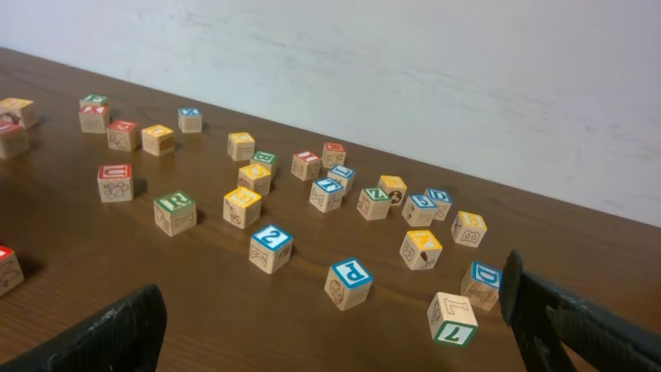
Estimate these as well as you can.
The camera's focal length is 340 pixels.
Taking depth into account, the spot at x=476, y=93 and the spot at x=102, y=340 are 22.7in apart.
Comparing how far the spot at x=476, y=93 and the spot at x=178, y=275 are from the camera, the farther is the spot at x=476, y=93.
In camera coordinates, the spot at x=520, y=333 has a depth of 3.5in.
